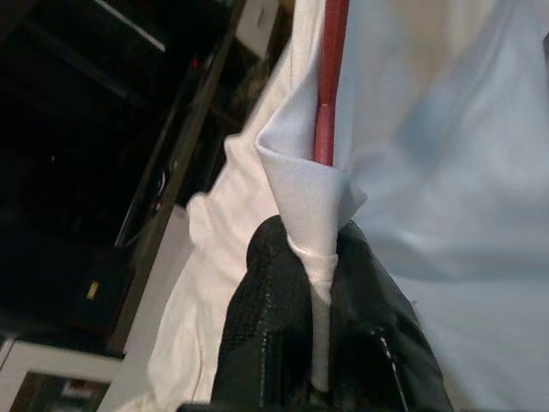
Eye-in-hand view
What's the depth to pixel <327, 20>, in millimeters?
Roughly 72 millimeters from the viewpoint.
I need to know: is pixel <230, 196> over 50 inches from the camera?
no
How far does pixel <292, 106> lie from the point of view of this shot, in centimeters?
I'd say 7.2 centimeters.
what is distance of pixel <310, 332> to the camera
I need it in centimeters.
I'd estimate 6.2 centimeters.
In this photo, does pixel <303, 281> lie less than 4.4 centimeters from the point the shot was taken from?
no
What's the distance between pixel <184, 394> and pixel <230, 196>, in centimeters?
Estimated: 28.6 centimeters.
